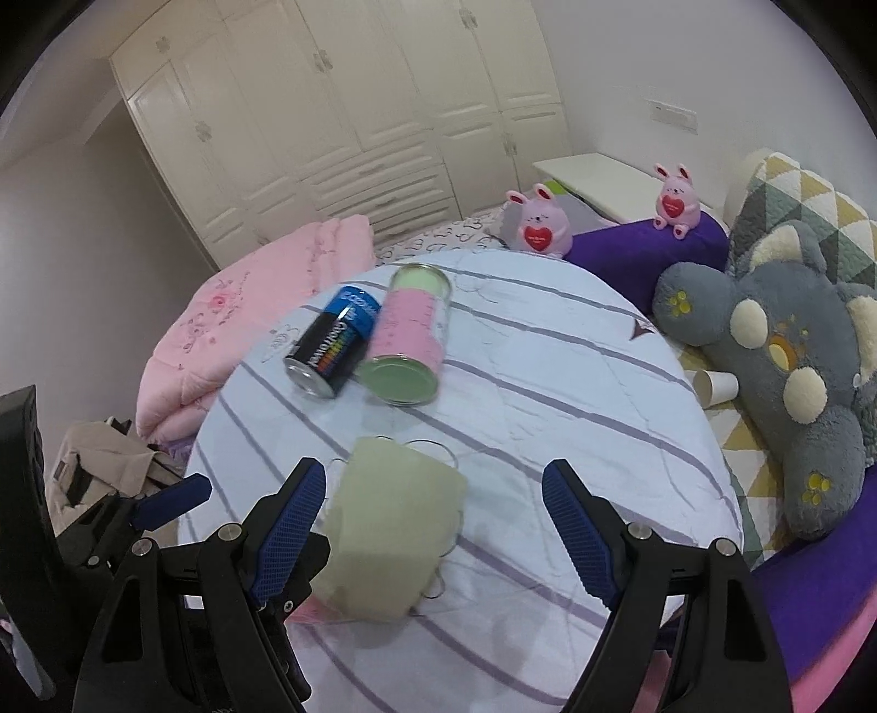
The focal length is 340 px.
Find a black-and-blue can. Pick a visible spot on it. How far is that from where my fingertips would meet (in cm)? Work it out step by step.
Where the fingertips would meet: pixel (434, 469), depth ≈ 12.9 cm
Black-and-blue can: pixel (333, 345), depth ≈ 31.4 cm
Ahead = object depth - fingertip depth = 31.4 - 12.9 = 18.5 cm
Right of the fingertips ≈ -9.5 cm
Down from the fingertips ≈ -6.6 cm
Distance = √(ahead² + right² + down²) = √(18.5² + (-9.5)² + (-6.6)²) = 21.8 cm
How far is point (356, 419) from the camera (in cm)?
30.5
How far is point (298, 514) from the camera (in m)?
0.089
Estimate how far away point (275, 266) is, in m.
1.145
